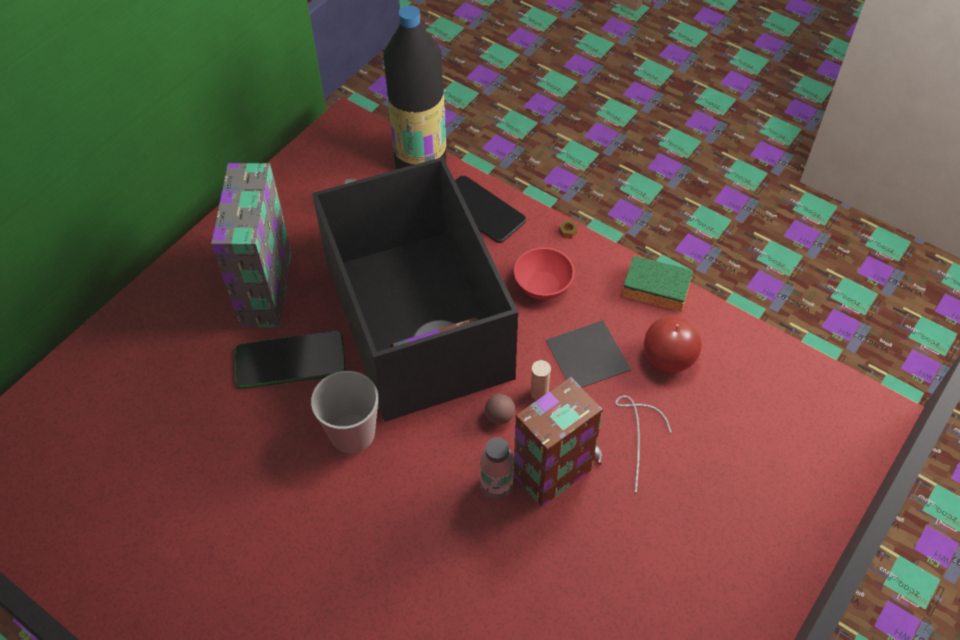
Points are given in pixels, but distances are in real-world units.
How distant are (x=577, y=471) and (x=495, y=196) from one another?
521mm

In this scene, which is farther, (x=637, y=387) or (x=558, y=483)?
(x=637, y=387)

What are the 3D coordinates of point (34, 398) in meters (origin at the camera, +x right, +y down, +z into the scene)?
(-0.642, 0.113, 1.504)

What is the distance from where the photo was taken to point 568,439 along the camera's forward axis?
128.8 centimetres

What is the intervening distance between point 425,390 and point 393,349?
0.13m

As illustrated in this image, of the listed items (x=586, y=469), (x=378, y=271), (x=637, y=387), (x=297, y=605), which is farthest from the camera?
(x=378, y=271)

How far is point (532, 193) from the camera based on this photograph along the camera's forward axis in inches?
106.45

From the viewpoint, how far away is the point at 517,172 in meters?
2.75

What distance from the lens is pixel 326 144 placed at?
70.37 inches

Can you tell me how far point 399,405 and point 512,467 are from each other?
7.71 inches

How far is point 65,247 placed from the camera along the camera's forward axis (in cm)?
155.4

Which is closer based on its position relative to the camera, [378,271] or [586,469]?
[586,469]

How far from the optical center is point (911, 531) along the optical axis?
2.17 m

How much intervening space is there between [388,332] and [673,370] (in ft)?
1.39

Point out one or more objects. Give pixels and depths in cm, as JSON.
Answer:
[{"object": "sponge", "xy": [657, 283], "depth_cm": 157.4}, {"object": "cup", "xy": [347, 408], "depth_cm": 146.8}]

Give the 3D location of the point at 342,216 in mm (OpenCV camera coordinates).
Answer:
(-205, -154, 1551)

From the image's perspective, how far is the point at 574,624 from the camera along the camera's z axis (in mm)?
1310

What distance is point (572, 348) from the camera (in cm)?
154.3
